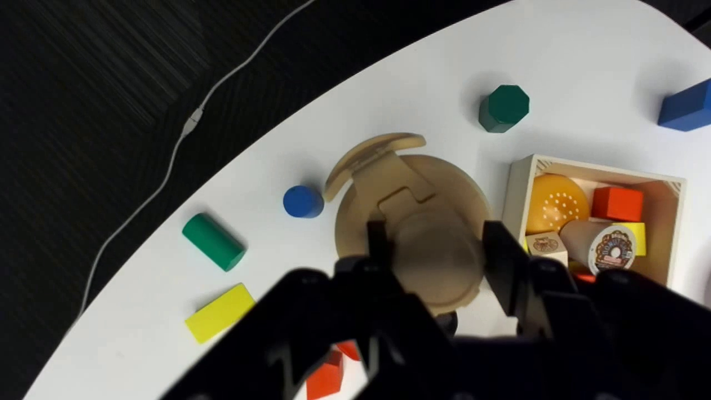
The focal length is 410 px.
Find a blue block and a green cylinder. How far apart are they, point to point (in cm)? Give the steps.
Blue block: at (685, 114), depth ≈ 37.9 cm
Green cylinder: at (203, 231), depth ≈ 41.0 cm
Offset in the image plane ≈ 47.2 cm
Depth offset = 41.0 - 37.9 = 3.1 cm
Total distance = sqrt(offset in the image plane^2 + depth offset^2) = sqrt(47.2^2 + 3.1^2) = 47.3 cm
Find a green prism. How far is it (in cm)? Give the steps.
Position in the image: (504, 106)
Edge pixels: (489, 94), (516, 123)
Size in the image = sqrt((516 - 489)^2 + (123 - 94)^2) = 40 px
Real size ≈ 3.7 cm
Depth = focal length * real size / size in the image = 410 * 3.7 / 40 = 37.9 cm
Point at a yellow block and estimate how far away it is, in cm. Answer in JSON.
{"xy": [213, 318], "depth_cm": 41.7}
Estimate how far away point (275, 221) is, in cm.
43.0
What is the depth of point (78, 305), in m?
1.258
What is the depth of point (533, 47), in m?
0.422
